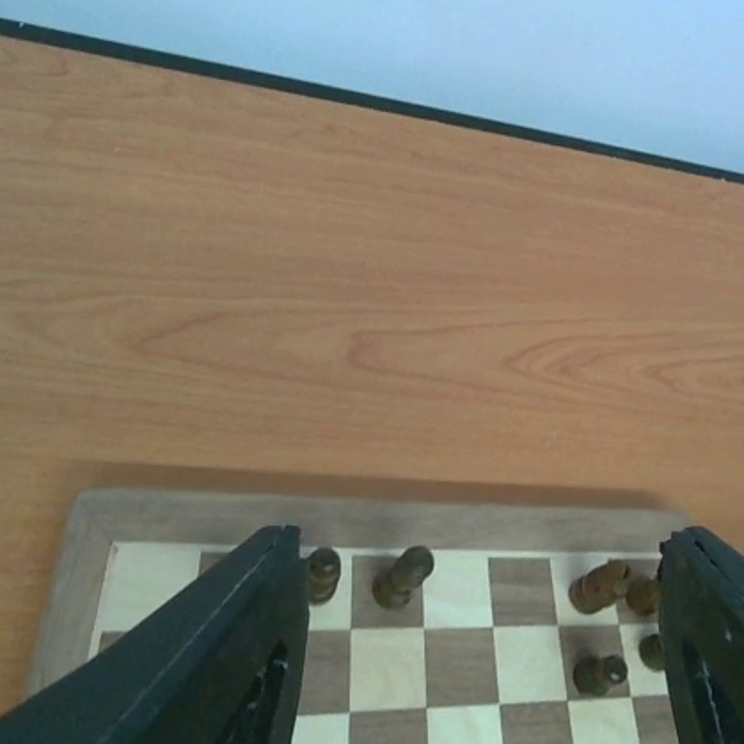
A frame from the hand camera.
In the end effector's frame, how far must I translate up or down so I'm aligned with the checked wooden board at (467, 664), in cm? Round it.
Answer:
Move 18cm down.
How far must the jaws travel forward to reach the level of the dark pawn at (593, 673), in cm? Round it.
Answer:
Still 13cm.
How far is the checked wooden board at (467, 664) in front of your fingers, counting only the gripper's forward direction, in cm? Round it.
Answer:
About 13cm along the axis.
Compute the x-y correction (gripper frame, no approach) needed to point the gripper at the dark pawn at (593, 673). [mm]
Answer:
You'd move 47mm right and 185mm down.
